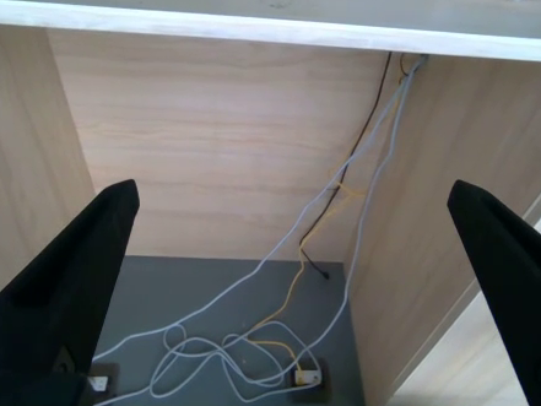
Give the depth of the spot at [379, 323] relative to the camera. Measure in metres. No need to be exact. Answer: 1.03 m.
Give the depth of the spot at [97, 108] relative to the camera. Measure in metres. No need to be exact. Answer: 0.96 m.
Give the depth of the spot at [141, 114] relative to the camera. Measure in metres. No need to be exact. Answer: 0.98 m.
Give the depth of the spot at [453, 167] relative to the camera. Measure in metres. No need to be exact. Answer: 0.72 m.
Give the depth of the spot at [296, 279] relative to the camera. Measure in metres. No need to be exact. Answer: 1.34 m.
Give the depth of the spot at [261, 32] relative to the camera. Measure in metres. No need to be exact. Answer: 0.29 m.
